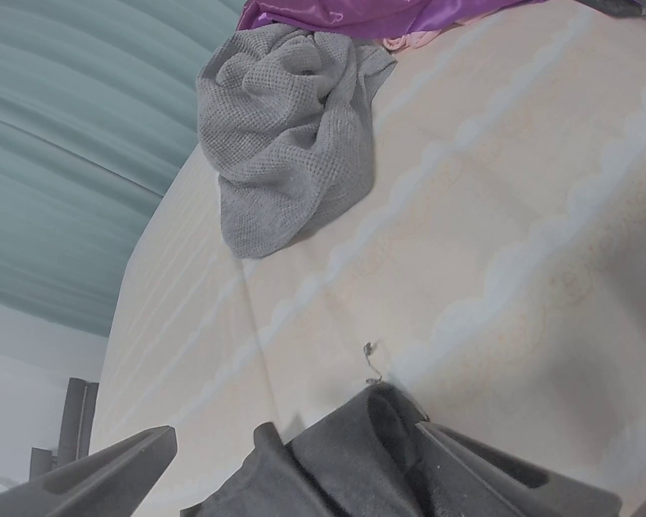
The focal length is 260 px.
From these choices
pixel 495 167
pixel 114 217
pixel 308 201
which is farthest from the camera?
pixel 114 217

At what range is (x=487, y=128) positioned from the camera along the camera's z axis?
0.133 m

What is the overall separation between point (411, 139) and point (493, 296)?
0.385ft

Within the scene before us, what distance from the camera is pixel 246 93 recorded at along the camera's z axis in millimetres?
181

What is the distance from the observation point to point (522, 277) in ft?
0.306

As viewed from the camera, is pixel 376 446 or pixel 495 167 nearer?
pixel 376 446

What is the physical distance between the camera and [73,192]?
1138 millimetres

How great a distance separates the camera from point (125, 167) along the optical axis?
1.181 meters

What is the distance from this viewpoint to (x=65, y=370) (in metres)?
1.466

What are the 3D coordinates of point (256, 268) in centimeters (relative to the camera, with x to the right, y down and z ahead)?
(-5.8, 0.8, 22.3)

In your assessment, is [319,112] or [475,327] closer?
[475,327]

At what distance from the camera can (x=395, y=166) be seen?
166 mm

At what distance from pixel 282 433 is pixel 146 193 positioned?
1629 millimetres

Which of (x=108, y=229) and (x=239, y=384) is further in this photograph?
(x=108, y=229)

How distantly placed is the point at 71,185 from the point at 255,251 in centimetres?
172.7

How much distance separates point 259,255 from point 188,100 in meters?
1.327

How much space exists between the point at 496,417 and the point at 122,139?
164.7cm

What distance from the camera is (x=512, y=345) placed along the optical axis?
0.085 meters

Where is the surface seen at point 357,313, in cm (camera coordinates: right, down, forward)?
(1.9, 2.9, 13.7)

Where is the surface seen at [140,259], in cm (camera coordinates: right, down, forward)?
(-66.6, -1.6, 82.5)

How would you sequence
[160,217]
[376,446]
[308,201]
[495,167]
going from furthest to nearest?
[160,217], [308,201], [495,167], [376,446]

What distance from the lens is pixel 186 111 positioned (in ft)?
3.703

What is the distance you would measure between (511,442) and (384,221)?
0.405 ft
